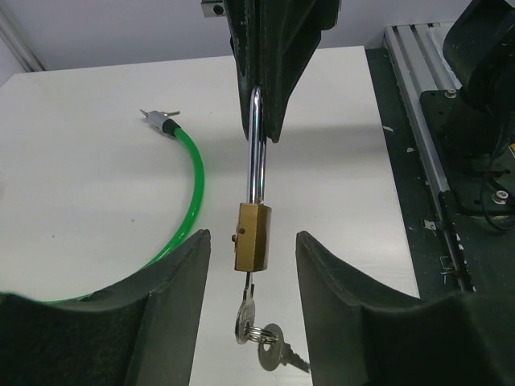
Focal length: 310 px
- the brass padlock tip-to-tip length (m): 0.026
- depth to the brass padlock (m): 0.118
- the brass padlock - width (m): 0.013
